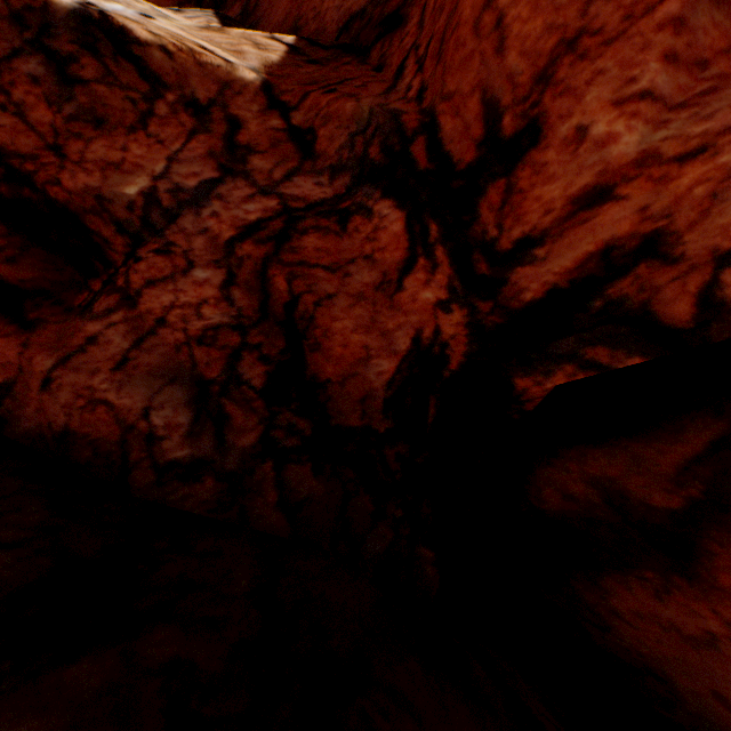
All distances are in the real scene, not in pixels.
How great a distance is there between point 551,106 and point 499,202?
932 mm

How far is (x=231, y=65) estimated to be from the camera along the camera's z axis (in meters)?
5.06

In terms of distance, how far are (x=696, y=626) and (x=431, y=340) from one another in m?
5.60

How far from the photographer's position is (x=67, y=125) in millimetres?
4621

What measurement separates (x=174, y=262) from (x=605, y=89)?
4952mm

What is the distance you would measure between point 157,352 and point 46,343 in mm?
1462

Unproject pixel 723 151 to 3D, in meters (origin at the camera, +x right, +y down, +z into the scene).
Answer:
(3.04, -1.82, 3.11)

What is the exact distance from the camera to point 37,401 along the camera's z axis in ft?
14.9

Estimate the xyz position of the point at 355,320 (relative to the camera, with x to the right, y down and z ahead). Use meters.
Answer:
(-0.13, -0.60, 4.84)

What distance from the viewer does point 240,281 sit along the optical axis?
16.3 ft

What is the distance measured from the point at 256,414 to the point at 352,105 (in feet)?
14.1

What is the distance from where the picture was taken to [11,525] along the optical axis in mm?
3438

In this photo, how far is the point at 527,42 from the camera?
352cm

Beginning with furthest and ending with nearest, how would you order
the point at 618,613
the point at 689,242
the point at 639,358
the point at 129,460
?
the point at 618,613, the point at 129,460, the point at 639,358, the point at 689,242

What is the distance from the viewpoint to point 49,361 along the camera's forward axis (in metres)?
4.52

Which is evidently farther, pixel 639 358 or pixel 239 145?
pixel 239 145

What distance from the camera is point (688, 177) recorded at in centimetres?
321

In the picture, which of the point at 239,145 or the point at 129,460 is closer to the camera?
the point at 129,460

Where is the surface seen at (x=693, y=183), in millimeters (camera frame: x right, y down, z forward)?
(2904, -1611, 3232)

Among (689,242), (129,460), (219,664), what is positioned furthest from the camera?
(129,460)

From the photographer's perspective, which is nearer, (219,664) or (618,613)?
(219,664)

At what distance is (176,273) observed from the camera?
4715 millimetres

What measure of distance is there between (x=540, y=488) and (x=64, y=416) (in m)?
6.98
